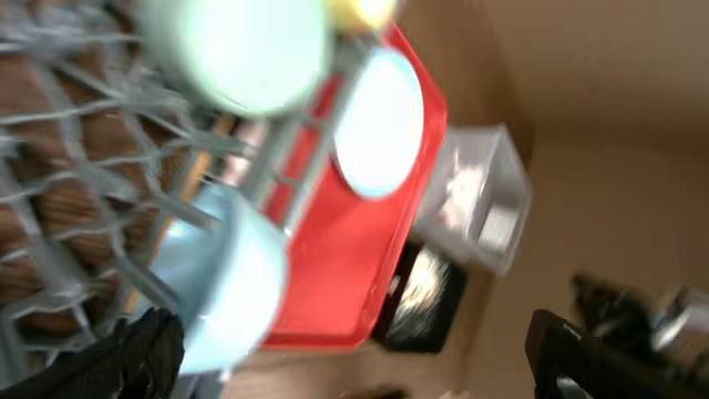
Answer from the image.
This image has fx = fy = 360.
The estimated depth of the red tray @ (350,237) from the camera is 480 millimeters.
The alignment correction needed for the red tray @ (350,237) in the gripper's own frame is 7 millimeters to the left and 185 millimeters down.
